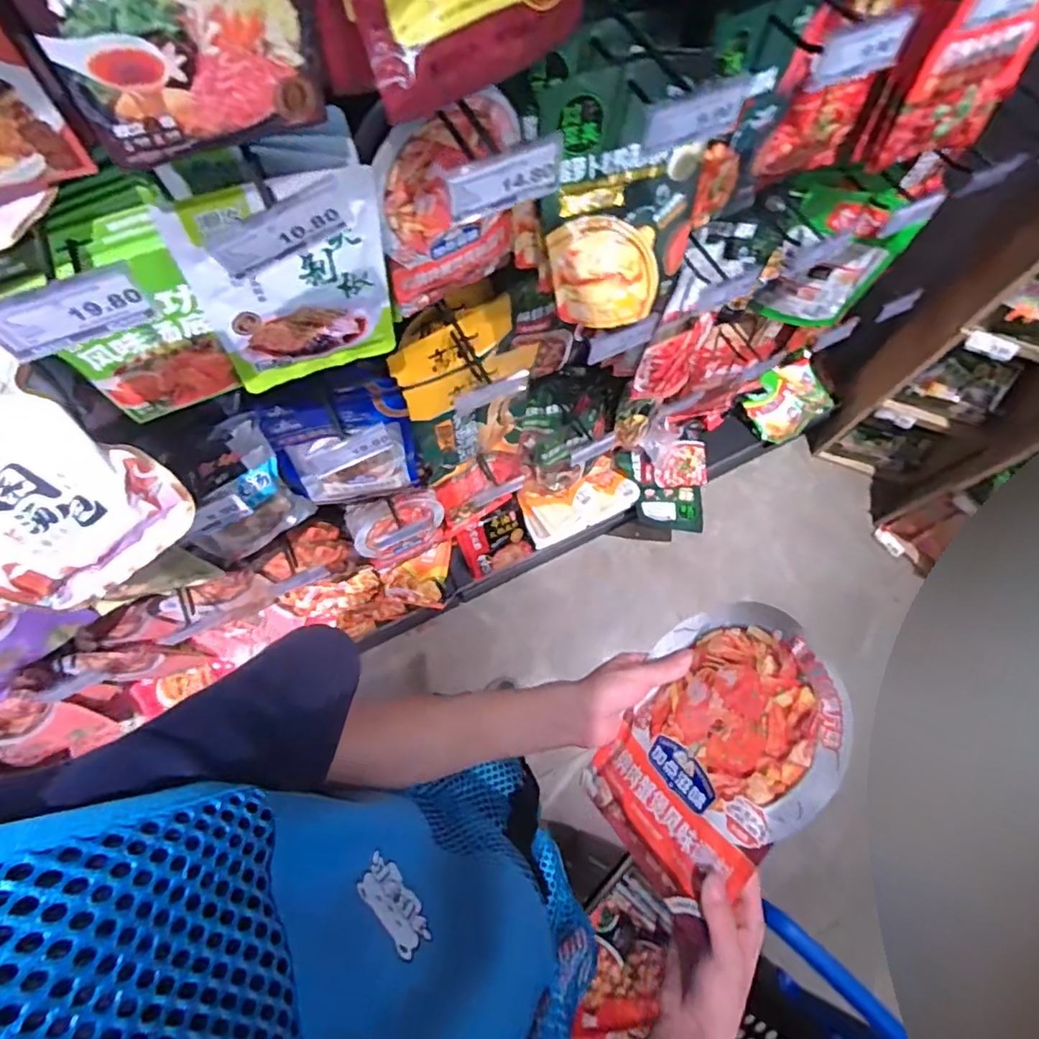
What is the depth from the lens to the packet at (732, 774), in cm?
46.5
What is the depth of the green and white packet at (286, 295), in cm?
56.9
